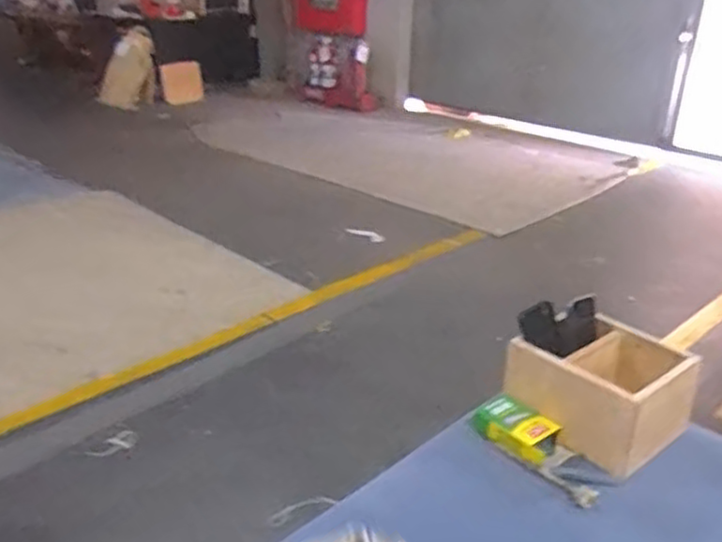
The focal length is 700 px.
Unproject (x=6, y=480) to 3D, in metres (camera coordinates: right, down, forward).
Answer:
(-1.070, 0.632, 2.105)

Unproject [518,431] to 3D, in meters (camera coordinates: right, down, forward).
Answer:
(0.236, 0.240, 1.044)

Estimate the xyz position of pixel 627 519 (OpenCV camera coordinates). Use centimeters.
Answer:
(35.1, 32.6, 91.9)

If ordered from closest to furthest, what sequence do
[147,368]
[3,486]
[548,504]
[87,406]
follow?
[548,504] < [3,486] < [87,406] < [147,368]

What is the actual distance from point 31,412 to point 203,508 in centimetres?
71.8

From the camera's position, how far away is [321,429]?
2.29 metres

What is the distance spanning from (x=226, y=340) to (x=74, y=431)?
72.9 cm

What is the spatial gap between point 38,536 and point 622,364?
1753mm

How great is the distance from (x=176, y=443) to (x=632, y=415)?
63.46 inches

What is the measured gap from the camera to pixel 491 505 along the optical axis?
0.94 m

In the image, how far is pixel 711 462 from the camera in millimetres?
1022

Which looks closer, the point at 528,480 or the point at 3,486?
the point at 528,480

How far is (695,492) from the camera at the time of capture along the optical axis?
3.154ft

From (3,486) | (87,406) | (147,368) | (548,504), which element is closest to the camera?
(548,504)

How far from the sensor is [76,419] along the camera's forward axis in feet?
7.55

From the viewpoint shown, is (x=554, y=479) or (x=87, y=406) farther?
(x=87, y=406)

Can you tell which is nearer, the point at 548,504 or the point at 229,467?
the point at 548,504

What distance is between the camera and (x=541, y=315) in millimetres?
1084

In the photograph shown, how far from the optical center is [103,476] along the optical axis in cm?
215.4

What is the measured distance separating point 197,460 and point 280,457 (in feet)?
0.86

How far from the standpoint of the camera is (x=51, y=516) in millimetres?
2054

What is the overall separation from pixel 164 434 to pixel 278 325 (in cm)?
83.6

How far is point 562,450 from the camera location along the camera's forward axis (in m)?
1.03
